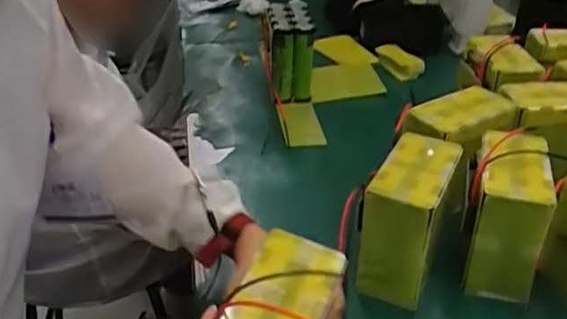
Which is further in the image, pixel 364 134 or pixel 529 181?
pixel 364 134

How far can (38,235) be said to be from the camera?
960 mm

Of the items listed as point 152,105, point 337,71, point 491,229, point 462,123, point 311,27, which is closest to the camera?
point 491,229

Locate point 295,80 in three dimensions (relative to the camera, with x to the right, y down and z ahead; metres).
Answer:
(0.022, -0.145, 1.100)

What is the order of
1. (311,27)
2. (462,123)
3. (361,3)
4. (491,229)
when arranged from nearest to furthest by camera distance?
(491,229), (462,123), (311,27), (361,3)

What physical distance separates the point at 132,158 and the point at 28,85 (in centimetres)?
12.6

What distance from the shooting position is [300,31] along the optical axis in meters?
1.043

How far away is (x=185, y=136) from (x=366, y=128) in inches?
12.29

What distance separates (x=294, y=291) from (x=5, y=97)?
0.303 m

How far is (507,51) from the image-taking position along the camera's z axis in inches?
37.82

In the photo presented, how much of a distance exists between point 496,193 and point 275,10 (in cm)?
61.4

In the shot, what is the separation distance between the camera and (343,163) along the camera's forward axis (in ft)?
3.394

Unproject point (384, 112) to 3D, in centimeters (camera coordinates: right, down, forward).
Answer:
(17.6, -8.2, 104.7)

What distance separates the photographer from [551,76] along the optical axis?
89.2 centimetres

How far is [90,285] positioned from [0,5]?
0.597 meters

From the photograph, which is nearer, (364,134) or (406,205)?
(406,205)

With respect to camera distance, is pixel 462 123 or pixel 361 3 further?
pixel 361 3

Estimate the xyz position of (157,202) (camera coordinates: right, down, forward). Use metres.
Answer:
(-0.126, 0.043, 0.604)

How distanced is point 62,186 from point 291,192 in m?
0.445

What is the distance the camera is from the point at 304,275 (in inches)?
19.09

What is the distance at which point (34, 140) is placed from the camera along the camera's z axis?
1.897 ft

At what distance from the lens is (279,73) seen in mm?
1078

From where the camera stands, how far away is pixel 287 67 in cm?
107.8
